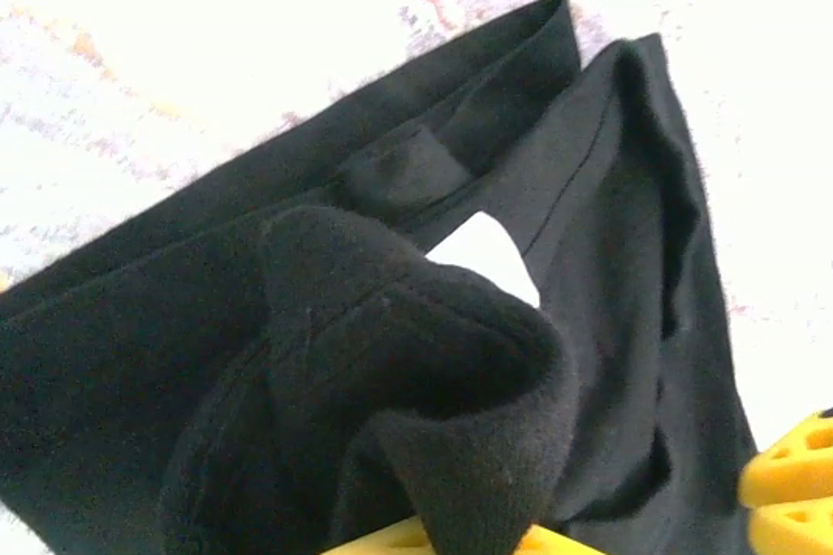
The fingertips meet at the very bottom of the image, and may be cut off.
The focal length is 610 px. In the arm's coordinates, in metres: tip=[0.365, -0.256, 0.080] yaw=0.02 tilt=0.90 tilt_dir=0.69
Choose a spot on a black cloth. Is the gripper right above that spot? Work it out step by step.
Black cloth: at (415, 378)
Where the gripper would land: (265, 483)
Error right in the image ≈ -0.009 m (measured parallel to the ground, though from here the point appears right of the landing spot)
Error up in the image ≈ 0.025 m
Image right, in the arm's axes = (cos(yaw), sin(yaw)) = (cos(0.02), sin(0.02)) = (1.000, 0.020)
Image up, in the arm's axes = (-sin(yaw), cos(yaw)) = (-0.020, 1.000)
Move = error right · image right + error up · image up = -0.009 · (1.000, 0.020) + 0.025 · (-0.020, 1.000) = (-0.009, 0.025) m
New position = tip + move = (0.365, -0.256) + (-0.009, 0.025) = (0.356, -0.231) m
Length of the move = √((-0.009)² + 0.025²) = 0.027 m
Lined up (within 0.02 m)? 0.027 ≥ 0.02, so no
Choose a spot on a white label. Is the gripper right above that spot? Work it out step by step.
White label: at (485, 251)
Where the gripper would land: (265, 483)
Error right in the image ≈ 0.032 m
Error up in the image ≈ 0.052 m
Image right, in the arm's axes = (cos(yaw), sin(yaw)) = (cos(0.02), sin(0.02)) = (1.000, 0.020)
Image up, in the arm's axes = (-sin(yaw), cos(yaw)) = (-0.020, 1.000)
Move = error right · image right + error up · image up = 0.032 · (1.000, 0.020) + 0.052 · (-0.020, 1.000) = (0.031, 0.053) m
New position = tip + move = (0.365, -0.256) + (0.031, 0.053) = (0.396, -0.203) m
Length of the move = √(0.031² + 0.053²) = 0.061 m
Lined up (within 0.02 m)? 0.061 ≥ 0.02, so no
